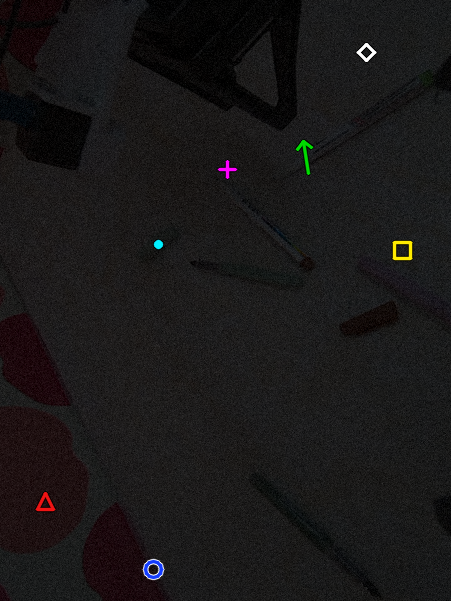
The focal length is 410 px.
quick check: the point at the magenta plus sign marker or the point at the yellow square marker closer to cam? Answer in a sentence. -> Looking at the point at the magenta plus sign marker and the point at the yellow square marker, what sits nearer the lens is the point at the yellow square marker.
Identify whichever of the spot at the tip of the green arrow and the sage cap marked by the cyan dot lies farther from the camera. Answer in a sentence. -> Comparing the spot at the tip of the green arrow with the sage cap marked by the cyan dot, the object at greater depth is the sage cap marked by the cyan dot.
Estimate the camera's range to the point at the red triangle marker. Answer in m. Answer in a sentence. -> In camera coordinates, the point at the red triangle marker has a depth of 0.493 m.
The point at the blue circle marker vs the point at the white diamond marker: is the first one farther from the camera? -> Yes
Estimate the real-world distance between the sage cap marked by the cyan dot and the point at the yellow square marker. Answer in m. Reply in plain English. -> Straight-line distance, the sage cap marked by the cyan dot to the point at the yellow square marker: 0.238 m.
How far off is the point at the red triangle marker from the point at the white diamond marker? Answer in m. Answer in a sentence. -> As the crow flies, the point at the white diamond marker to the point at the red triangle marker is 0.556 m.
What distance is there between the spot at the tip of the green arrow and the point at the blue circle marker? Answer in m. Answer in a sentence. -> The actual distance between the spot at the tip of the green arrow and the point at the blue circle marker is close to 0.486 m.
